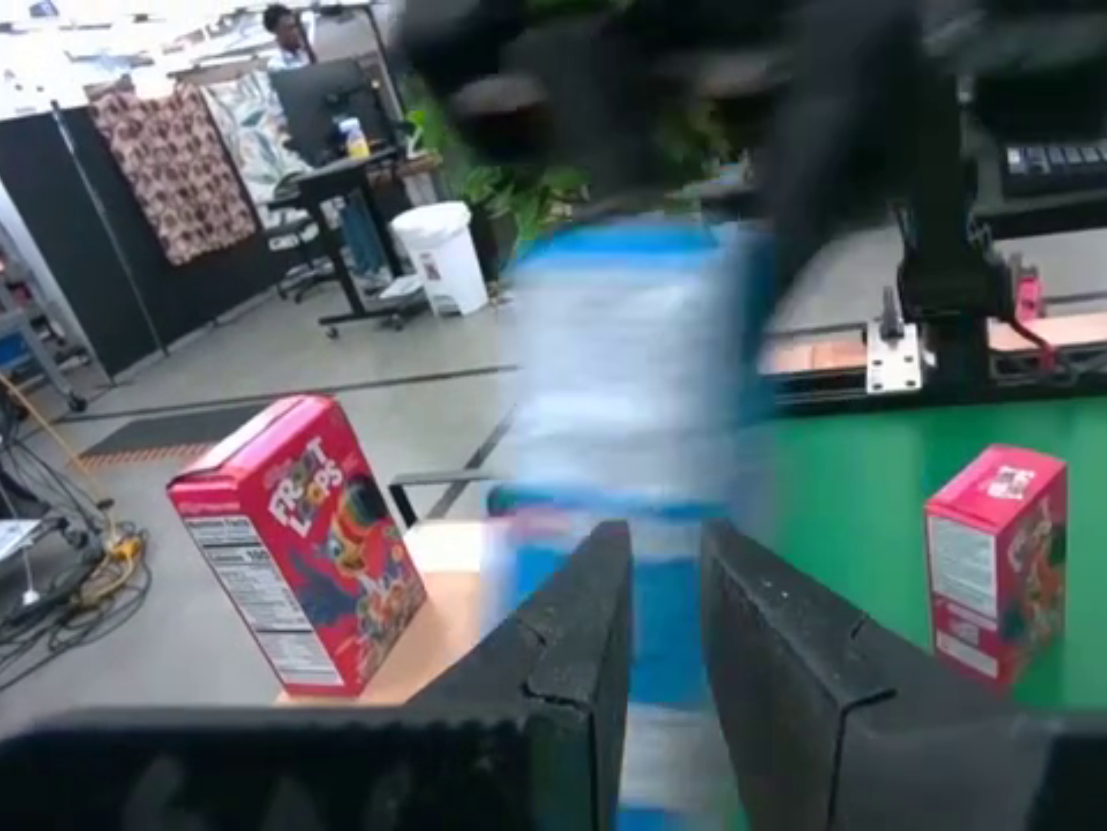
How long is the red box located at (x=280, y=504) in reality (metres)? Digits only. 0.128
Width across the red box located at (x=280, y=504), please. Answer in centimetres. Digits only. 7.8
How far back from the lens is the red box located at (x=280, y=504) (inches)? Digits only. 12.3
